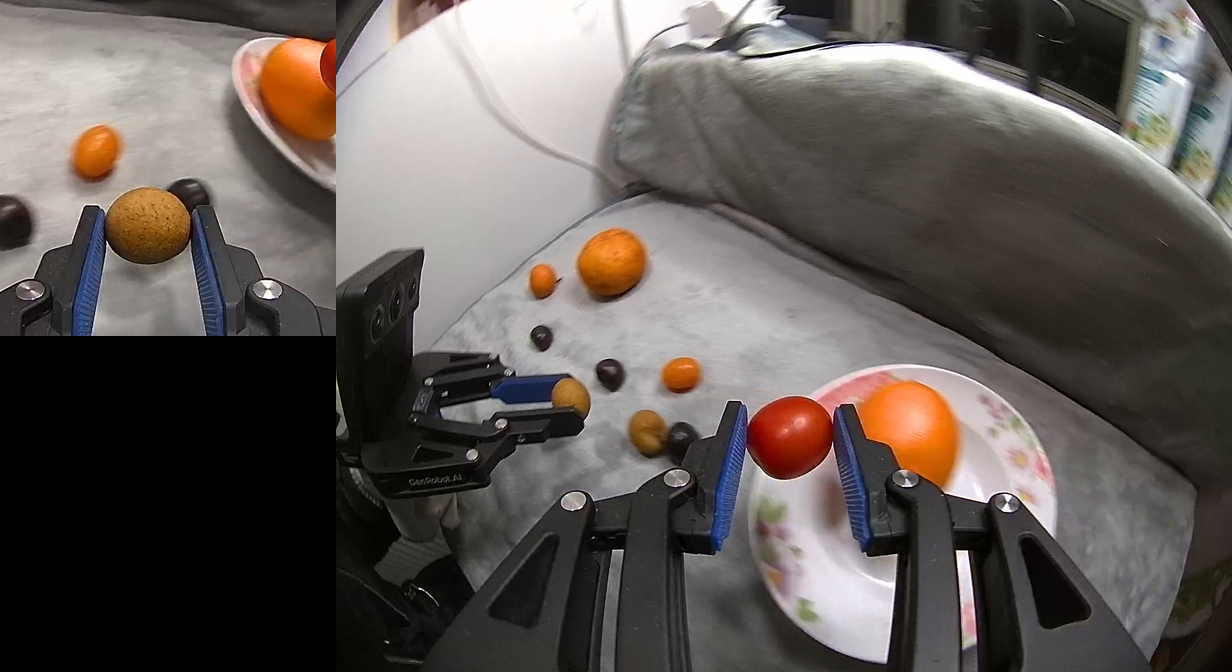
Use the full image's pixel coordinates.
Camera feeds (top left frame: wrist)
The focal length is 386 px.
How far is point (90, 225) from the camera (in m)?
0.108
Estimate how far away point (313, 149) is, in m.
0.262
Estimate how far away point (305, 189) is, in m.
0.234
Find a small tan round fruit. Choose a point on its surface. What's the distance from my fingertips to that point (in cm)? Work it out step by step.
Where the fingertips would meet: at (147, 217), depth ~ 13.1 cm
Small tan round fruit: at (148, 225), depth ~ 10.9 cm
Ahead = object depth - fingertip depth = 10.9 - 13.1 = -2.2 cm
Right of the fingertips ~ 0.0 cm
Down from the fingertips ~ -0.3 cm
Straight-line distance = sqrt(ahead**2 + right**2 + down**2) = sqrt((-2.2)**2 + 0.0**2 + (-0.3)**2) = 2.2 cm
